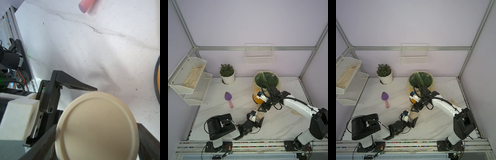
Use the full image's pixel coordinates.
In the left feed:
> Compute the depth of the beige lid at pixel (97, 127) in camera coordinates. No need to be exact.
9cm
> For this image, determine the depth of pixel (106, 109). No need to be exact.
8cm
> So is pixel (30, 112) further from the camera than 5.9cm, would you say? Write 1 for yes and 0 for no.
1
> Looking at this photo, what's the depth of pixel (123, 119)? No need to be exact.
8cm
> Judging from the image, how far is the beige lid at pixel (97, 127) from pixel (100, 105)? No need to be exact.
2cm
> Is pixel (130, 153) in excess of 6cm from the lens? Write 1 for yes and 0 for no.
1
